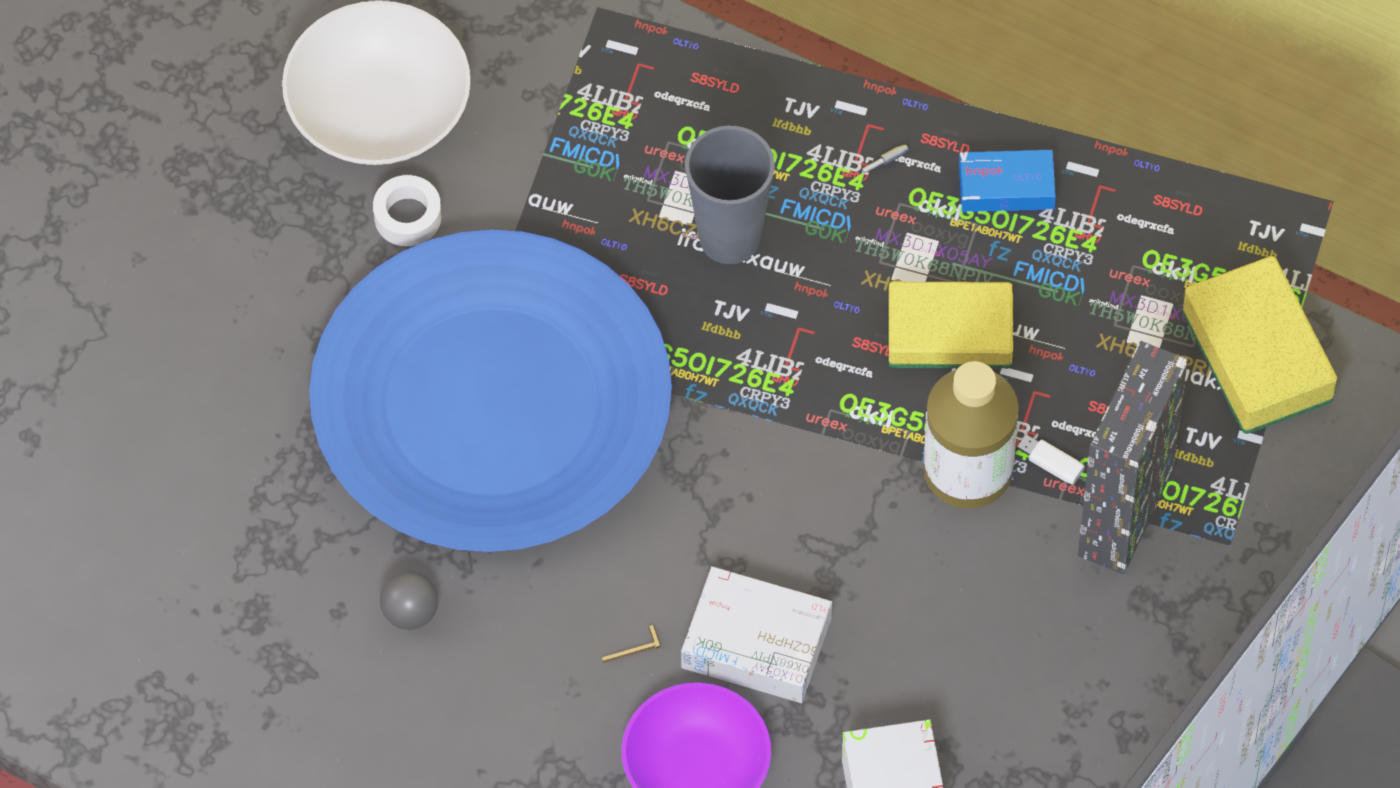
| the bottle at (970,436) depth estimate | 14.9 feet |
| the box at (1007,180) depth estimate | 15.6 feet |
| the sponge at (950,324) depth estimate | 15.4 feet |
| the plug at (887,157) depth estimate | 15.6 feet |
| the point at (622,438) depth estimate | 15.3 feet |
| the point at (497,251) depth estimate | 15.5 feet |
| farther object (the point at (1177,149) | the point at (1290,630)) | The point at (1177,149) |
